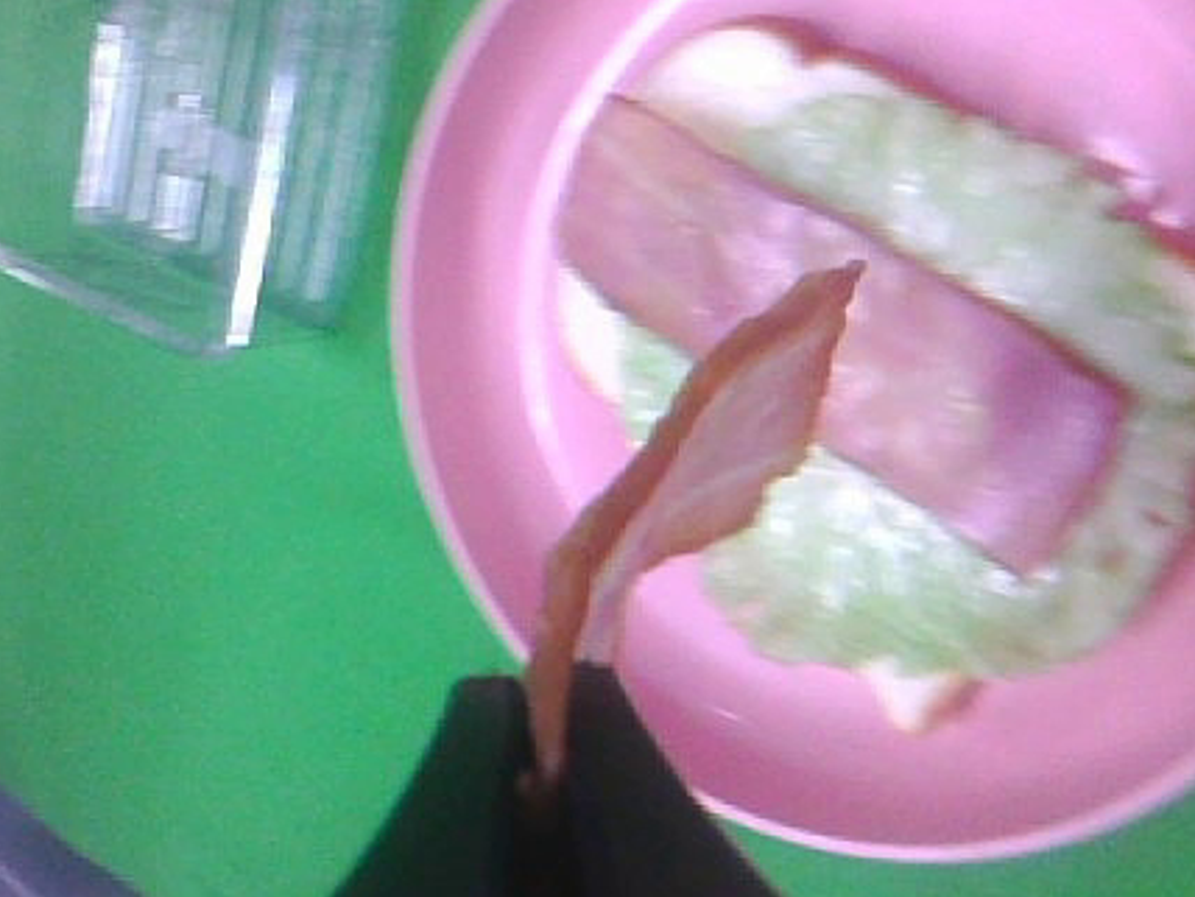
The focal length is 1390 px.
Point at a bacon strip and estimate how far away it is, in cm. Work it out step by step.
Pixel: (964, 406)
Endpoints: (581, 156), (1090, 492)
Span in pixels = sqrt((1090 - 581)**2 + (492 - 156)**2) = 610 px
Physical span ~ 12.5 cm
Distance from the camera = focal length * physical span / span in pixels = 1390 * 12.5 / 610 = 28.5 cm
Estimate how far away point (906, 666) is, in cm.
28.1
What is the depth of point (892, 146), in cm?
27.4
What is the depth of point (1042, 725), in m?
0.277
